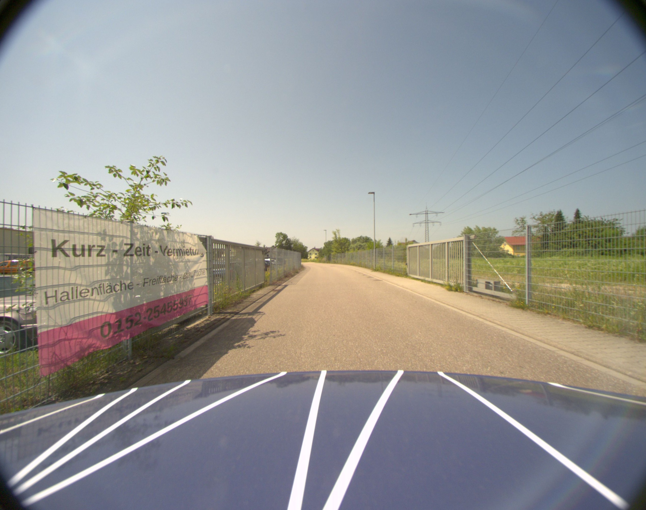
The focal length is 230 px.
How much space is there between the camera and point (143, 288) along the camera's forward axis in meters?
3.67

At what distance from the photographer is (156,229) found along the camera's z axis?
3904 millimetres

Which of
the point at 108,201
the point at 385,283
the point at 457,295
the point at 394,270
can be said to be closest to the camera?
the point at 108,201

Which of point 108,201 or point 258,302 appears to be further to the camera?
point 258,302

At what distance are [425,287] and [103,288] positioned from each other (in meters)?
10.8

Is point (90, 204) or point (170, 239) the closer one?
point (90, 204)

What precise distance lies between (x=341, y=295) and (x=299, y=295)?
180 centimetres

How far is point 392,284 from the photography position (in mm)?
12084

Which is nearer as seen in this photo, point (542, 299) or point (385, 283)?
point (542, 299)

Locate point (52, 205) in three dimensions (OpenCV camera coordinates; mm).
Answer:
(-3938, -755, 3291)

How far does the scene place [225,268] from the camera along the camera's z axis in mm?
7544

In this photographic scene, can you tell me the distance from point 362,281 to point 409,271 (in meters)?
3.12

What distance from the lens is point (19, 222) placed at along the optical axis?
2.22m

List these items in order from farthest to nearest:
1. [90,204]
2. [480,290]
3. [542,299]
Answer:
[480,290] > [542,299] > [90,204]

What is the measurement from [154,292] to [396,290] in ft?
28.8

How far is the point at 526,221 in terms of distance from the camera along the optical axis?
71.1 metres

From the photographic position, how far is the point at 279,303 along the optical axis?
824 cm

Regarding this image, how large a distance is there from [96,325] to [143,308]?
2.64ft

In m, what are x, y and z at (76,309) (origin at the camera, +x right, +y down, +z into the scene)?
(-2.94, 0.62, 2.70)

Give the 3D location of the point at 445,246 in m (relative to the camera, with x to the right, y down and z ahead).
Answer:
(5.32, -0.47, 9.93)

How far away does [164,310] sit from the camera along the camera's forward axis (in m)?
4.22

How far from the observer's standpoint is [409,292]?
373 inches

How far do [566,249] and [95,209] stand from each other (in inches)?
2266
